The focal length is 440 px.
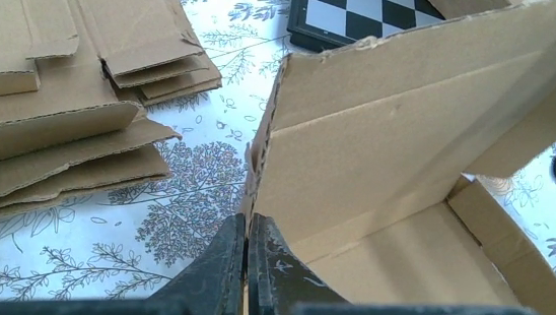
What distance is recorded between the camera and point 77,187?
21.5cm

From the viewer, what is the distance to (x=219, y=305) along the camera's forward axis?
0.237ft

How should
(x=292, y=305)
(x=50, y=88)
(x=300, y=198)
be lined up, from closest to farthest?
(x=292, y=305) → (x=300, y=198) → (x=50, y=88)

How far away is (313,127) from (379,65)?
0.028 metres

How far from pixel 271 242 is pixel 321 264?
169 millimetres

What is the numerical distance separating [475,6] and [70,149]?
37.2 centimetres

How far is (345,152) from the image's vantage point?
17.0 cm

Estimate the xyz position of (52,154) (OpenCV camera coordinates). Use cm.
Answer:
(-11.4, -0.1, 21.4)

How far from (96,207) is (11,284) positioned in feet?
0.194

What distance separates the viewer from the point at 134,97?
0.913 feet

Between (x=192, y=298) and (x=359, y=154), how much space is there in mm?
116

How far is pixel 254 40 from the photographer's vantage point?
371 millimetres

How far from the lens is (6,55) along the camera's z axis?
25.9 cm

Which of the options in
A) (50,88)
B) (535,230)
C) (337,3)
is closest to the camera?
(50,88)

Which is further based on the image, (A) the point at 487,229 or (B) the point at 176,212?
(A) the point at 487,229

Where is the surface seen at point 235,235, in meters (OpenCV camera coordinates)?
(-0.011, 0.021, 0.117)

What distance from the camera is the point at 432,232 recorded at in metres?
0.308

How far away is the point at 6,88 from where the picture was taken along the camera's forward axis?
23.8 centimetres

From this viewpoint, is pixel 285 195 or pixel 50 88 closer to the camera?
pixel 285 195

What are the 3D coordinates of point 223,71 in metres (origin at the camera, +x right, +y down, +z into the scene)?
(-0.043, -0.066, 0.341)

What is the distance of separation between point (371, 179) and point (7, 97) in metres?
0.207

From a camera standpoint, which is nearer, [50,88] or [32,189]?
[32,189]

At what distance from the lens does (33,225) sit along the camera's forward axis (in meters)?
0.236
